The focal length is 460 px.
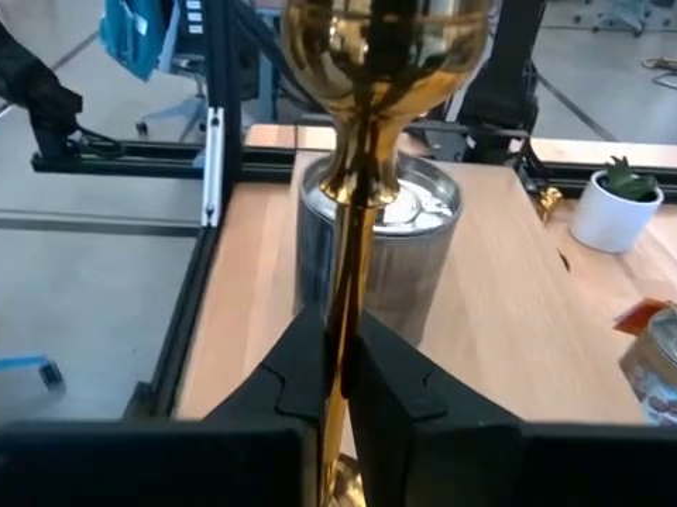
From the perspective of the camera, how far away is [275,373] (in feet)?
0.232

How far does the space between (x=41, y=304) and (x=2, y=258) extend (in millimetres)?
339

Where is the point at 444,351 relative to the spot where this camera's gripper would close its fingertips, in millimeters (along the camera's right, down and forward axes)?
(58, 36, 149)

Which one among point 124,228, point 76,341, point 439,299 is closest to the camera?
point 439,299

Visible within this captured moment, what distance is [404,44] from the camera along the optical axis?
0.071m

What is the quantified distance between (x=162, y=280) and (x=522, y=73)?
136.1 centimetres

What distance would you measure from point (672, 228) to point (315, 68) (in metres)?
0.722

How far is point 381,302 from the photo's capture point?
0.214 meters

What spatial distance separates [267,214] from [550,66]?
406.7cm

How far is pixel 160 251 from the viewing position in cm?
171.4

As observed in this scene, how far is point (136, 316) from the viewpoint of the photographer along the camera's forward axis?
146.0 centimetres

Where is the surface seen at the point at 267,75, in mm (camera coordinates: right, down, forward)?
(-286, -709, 1790)

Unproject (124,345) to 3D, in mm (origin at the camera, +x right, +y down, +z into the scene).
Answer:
(-668, 288, 1368)

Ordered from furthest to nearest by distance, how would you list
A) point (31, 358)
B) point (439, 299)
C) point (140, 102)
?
1. point (140, 102)
2. point (31, 358)
3. point (439, 299)

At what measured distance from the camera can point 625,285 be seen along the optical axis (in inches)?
21.56

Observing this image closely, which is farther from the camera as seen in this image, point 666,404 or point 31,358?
point 31,358

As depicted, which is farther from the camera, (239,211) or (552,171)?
(552,171)

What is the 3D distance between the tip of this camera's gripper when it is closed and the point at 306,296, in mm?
121

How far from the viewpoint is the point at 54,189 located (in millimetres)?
1972

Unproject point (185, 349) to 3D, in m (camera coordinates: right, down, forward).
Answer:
(-0.142, 0.089, 0.413)

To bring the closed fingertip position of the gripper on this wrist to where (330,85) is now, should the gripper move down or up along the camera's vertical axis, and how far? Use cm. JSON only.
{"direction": "up", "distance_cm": 4.5}

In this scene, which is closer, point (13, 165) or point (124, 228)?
point (124, 228)

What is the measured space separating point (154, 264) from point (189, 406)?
1.408m

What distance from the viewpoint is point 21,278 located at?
5.042ft

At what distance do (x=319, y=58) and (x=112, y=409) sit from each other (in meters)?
1.371

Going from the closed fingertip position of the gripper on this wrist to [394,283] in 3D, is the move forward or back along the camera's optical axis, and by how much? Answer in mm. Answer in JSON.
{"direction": "forward", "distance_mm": 97}

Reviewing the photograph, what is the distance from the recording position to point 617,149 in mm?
817
